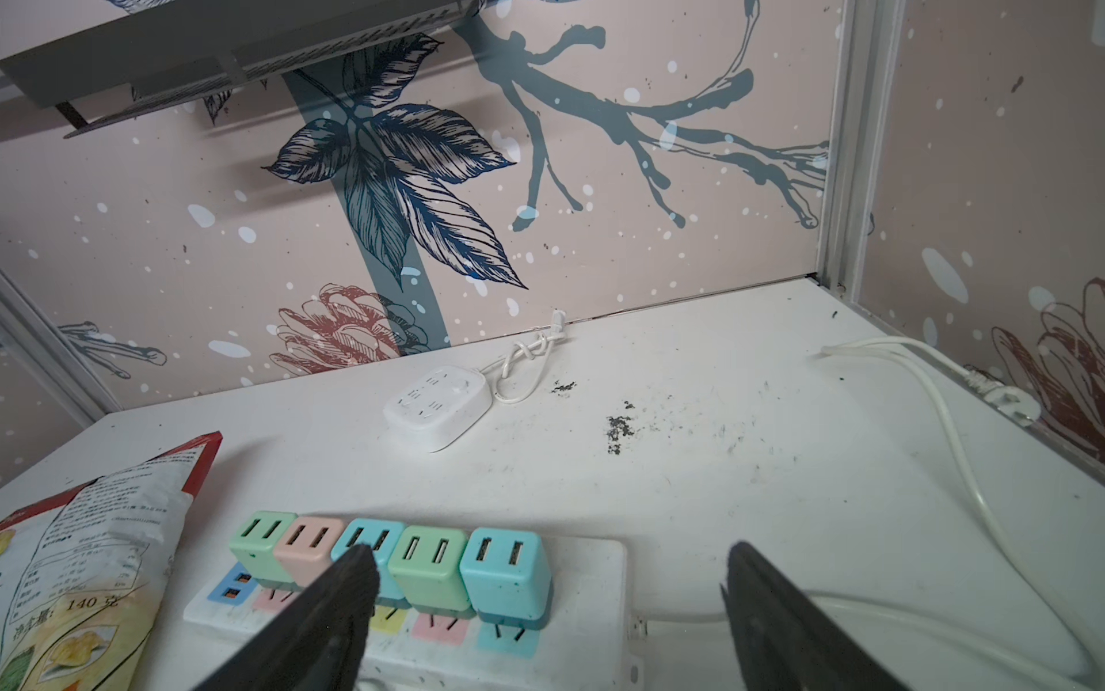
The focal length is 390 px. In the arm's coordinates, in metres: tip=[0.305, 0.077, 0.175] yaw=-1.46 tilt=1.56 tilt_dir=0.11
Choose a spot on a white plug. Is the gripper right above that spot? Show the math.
White plug: pixel (439, 406)
Where the gripper would land: below the image
Error right in the image ≈ -0.140 m
Error up in the image ≈ 0.267 m
Image right, in the arm's axes = (cos(yaw), sin(yaw)) = (cos(-1.46), sin(-1.46)) = (0.111, -0.994)
Image up, in the arm's axes = (-sin(yaw), cos(yaw)) = (0.994, 0.111)
Move = error right * image right + error up * image up = -0.140 * (0.111, -0.994) + 0.267 * (0.994, 0.111) = (0.250, 0.169) m
New position = tip + move = (0.305, 0.077) + (0.250, 0.169) = (0.555, 0.246) m
Length of the move = sqrt(0.250^2 + 0.169^2) = 0.302 m
Lined up (within 0.02 m)? 0.302 >= 0.02, so no
